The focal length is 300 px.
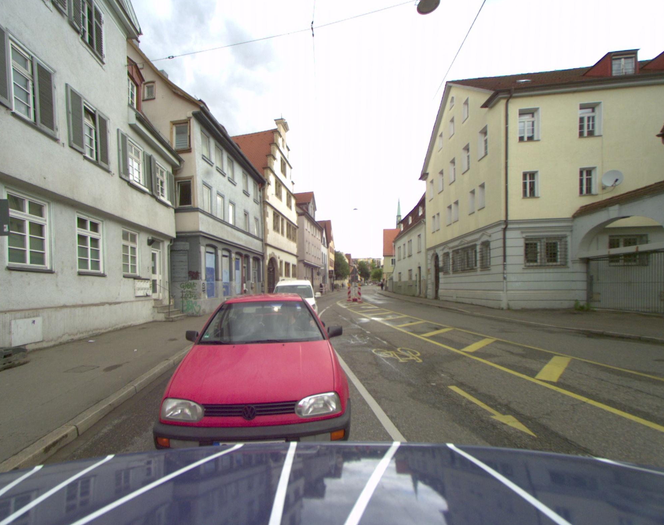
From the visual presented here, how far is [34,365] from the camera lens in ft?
17.1

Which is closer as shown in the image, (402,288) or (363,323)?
(363,323)

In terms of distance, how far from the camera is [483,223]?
1875 centimetres

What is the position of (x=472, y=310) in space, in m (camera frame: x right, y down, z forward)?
(7.43, 2.69, 17.56)

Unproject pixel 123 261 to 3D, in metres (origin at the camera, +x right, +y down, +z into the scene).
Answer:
(-7.19, -0.05, 9.62)

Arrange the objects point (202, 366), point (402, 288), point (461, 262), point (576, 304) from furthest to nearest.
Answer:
1. point (402, 288)
2. point (461, 262)
3. point (576, 304)
4. point (202, 366)

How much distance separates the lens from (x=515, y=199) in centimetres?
1696

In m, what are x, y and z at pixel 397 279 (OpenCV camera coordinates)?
(8.27, 2.39, 42.00)

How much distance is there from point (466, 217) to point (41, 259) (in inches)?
835

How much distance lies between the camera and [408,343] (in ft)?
27.9

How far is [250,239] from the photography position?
67.7ft

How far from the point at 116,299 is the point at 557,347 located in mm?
12524

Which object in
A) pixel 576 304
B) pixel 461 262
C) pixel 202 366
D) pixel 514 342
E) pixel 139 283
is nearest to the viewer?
pixel 202 366

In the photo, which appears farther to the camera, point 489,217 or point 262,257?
point 262,257

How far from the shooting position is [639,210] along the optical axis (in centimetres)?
1387

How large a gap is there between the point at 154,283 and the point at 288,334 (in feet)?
33.7

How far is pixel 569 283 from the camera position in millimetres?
16835

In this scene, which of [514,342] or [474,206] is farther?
[474,206]

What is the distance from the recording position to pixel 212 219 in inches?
597

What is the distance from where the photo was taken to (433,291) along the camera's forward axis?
1081 inches

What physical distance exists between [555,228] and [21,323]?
2098 centimetres

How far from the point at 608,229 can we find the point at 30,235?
2278cm

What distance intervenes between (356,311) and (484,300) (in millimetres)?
7217
